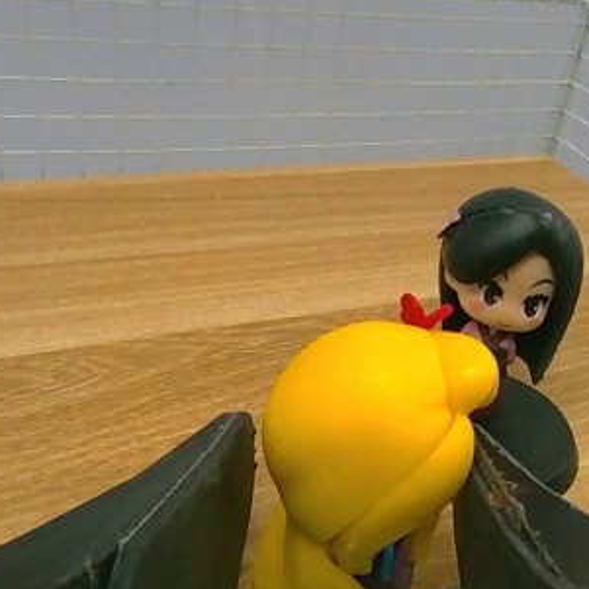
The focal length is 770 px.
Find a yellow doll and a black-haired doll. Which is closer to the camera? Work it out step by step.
Yellow doll: at (368, 437), depth: about 11.7 cm
Black-haired doll: at (511, 251), depth: about 16.7 cm
Comparison: 11.7 < 16.7
Closer to the camera: yellow doll
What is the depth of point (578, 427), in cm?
20.0
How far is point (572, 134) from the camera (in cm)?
34.2
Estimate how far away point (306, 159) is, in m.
0.301
